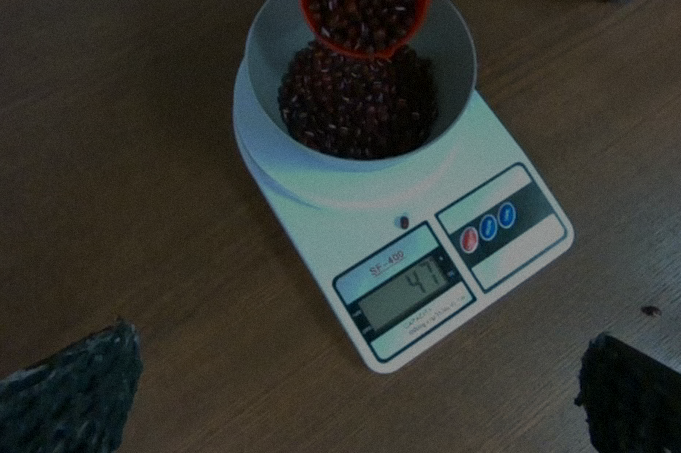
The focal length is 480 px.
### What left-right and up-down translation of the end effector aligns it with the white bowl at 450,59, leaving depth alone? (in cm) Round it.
Right 5cm, then up 2cm.

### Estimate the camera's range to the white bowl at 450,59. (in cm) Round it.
~27cm.

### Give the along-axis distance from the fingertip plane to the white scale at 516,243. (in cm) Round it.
~18cm.

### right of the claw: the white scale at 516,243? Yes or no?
Yes.

